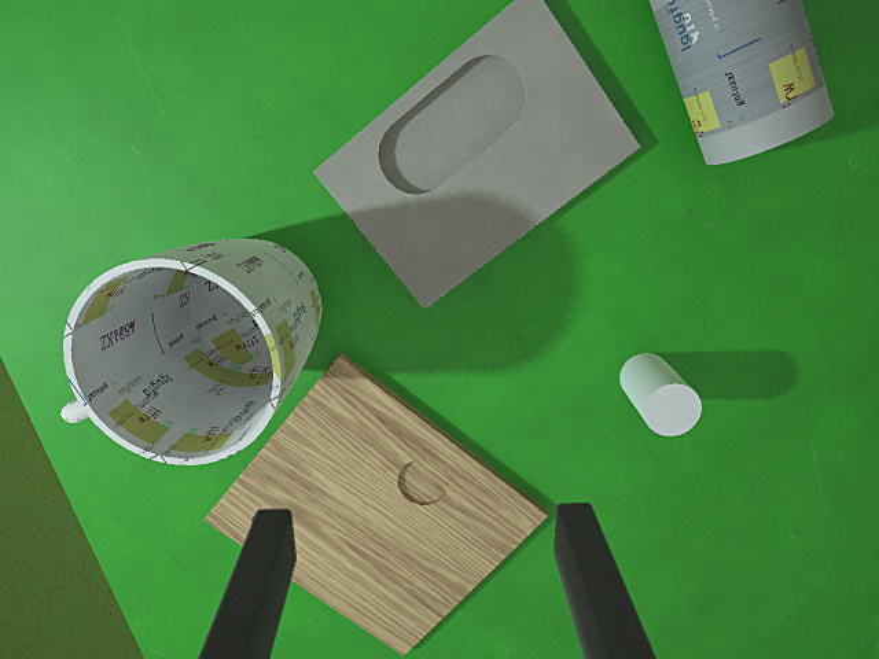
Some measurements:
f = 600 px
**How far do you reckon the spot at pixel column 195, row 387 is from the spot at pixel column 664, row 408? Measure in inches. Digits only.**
10.1

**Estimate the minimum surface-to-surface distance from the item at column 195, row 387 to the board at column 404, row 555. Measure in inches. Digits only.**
0.7

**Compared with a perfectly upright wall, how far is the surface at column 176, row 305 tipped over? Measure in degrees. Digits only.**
7

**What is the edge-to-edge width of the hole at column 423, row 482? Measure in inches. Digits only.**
1.3

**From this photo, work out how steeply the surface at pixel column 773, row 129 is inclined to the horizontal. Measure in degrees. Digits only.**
16

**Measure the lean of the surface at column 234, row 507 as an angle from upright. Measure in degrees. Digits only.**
90

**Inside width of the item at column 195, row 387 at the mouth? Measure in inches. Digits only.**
3.5

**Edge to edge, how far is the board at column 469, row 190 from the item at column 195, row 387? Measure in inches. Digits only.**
1.6

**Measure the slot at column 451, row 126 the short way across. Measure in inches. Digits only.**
1.6

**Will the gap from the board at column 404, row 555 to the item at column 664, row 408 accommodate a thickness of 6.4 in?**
no

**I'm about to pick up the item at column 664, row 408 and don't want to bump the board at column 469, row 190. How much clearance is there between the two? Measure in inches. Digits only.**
4.1

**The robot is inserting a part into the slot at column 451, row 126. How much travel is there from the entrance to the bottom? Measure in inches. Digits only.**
0.3

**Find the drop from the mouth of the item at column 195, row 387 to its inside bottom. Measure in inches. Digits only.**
4.1

